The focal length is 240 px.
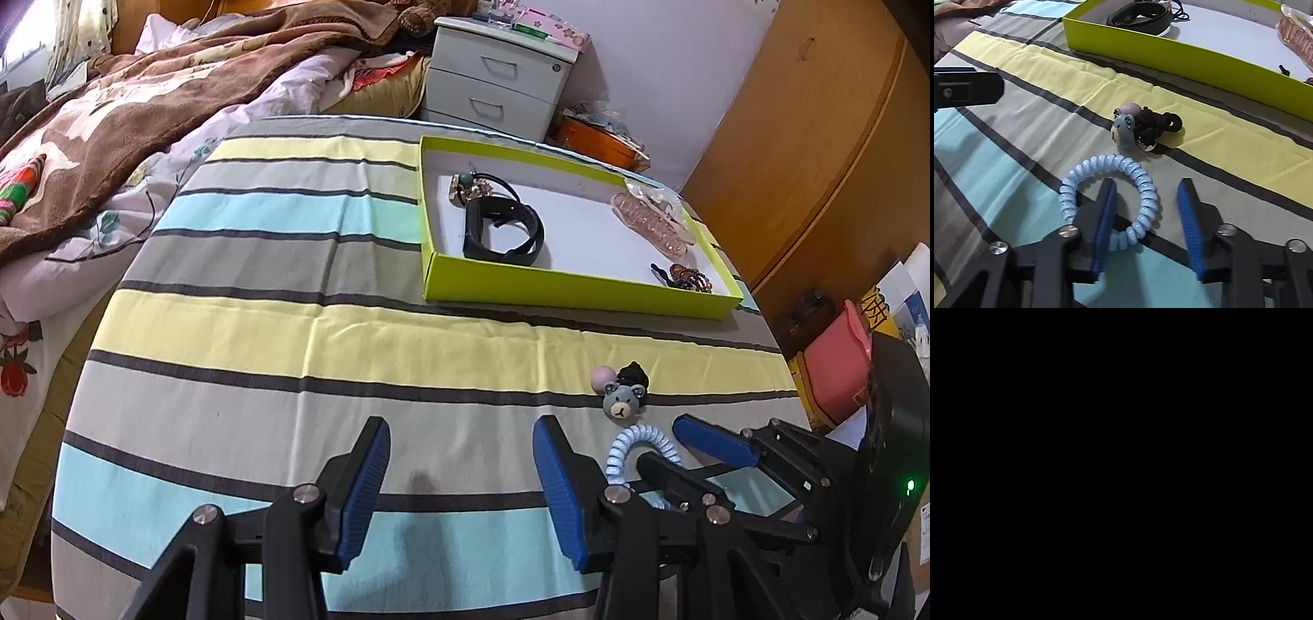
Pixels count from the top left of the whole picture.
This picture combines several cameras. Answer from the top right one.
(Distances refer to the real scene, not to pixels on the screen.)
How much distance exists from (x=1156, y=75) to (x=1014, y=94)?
0.390 ft

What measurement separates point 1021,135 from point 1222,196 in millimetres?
136

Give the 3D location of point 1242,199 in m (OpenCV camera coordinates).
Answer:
(0.065, 0.027, 0.118)

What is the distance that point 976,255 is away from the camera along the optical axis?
113mm

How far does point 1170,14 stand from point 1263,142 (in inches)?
5.73

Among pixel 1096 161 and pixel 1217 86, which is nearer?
pixel 1096 161

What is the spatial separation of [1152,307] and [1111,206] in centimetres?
5.4

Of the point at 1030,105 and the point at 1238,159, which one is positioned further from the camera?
the point at 1030,105

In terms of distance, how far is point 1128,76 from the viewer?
17.7cm

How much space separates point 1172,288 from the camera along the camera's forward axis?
3.93 inches

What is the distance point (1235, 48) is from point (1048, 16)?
230 millimetres

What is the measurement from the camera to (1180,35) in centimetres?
20.0

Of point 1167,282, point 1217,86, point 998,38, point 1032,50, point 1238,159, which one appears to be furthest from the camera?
point 998,38

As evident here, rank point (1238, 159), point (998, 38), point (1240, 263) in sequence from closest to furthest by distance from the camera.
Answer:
point (1240, 263) < point (1238, 159) < point (998, 38)

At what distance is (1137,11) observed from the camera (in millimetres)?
213

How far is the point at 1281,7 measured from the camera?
16.9 cm

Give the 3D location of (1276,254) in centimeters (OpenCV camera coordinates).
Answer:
(5.2, 3.7, 6.5)

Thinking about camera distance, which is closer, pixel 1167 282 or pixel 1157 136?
pixel 1167 282

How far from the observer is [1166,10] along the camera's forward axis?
0.194 meters

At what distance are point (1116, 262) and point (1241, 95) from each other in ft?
0.462

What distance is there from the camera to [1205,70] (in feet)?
0.504

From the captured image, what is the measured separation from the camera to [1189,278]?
0.101 meters

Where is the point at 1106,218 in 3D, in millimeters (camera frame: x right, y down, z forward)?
(-7, 26, 93)
